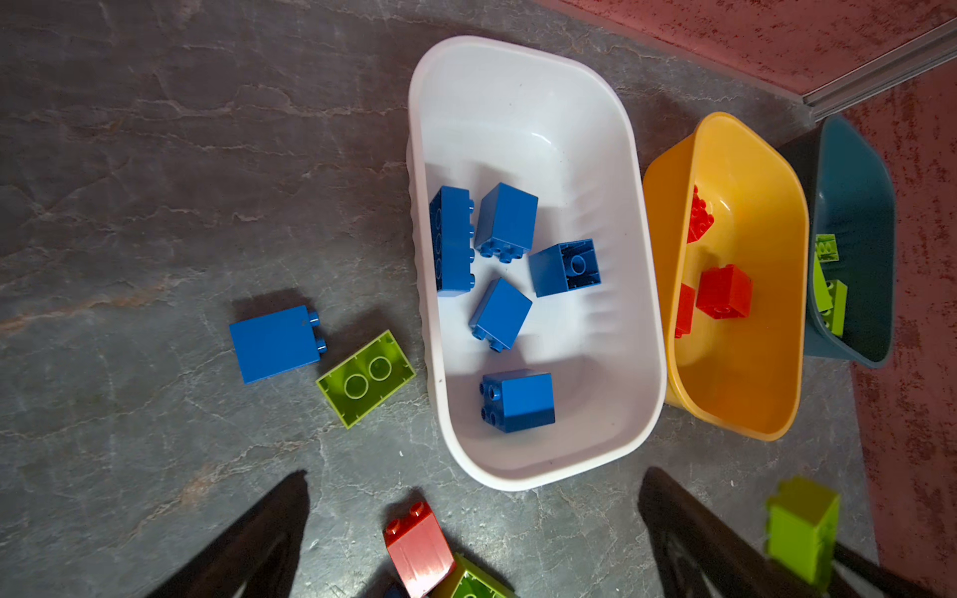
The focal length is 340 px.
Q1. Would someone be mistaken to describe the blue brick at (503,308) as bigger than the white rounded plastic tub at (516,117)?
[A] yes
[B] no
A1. [A]

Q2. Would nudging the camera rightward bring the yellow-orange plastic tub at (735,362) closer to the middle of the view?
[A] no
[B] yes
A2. [B]

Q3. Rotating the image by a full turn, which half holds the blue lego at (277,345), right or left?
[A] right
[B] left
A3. [B]

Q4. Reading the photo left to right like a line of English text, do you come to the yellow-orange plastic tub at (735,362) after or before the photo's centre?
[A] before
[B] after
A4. [B]

